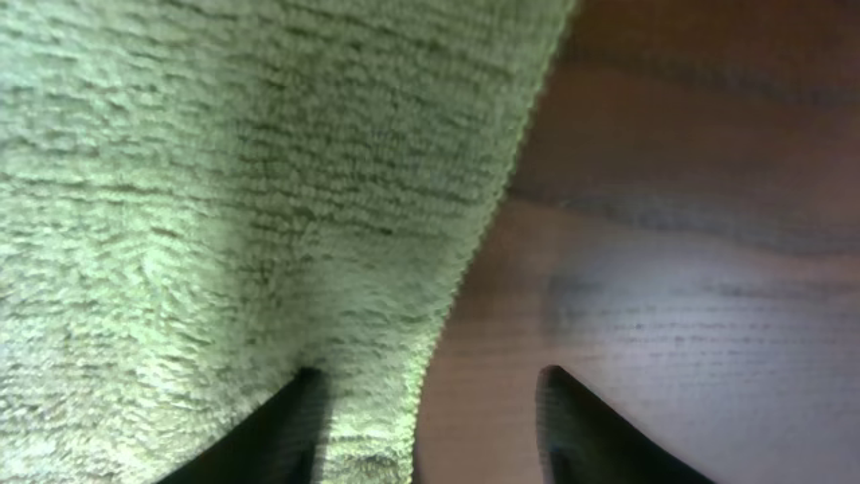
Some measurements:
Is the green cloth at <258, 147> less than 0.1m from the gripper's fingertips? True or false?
true

